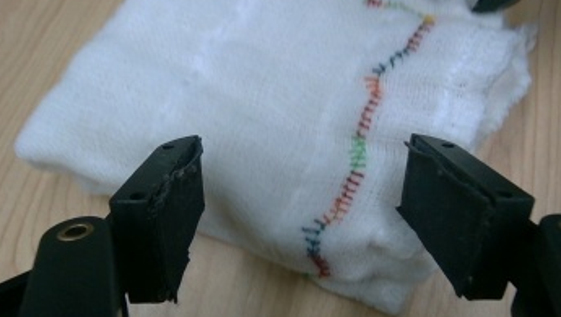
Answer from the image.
How far into the scene is the cloth located at (x=262, y=114), counting from the camera (millimeters)?
110 millimetres
Looking at this photo, would you say the surface at (x=158, y=275) is nearer to the camera than the surface at (x=350, y=200)? Write 1 for yes and 0 for no.
1
How far away from the viewer does the surface at (x=223, y=147) sit (millimeters)?
108 millimetres
The cloth located at (x=262, y=114) and the surface at (x=20, y=127): distance (millimeters)?
117 millimetres
Please compare the surface at (x=20, y=127) and the surface at (x=444, y=103) and say which is nearer to the camera.
The surface at (x=444, y=103)
Say the depth of the surface at (x=218, y=213). In millimeters, please.
114 millimetres
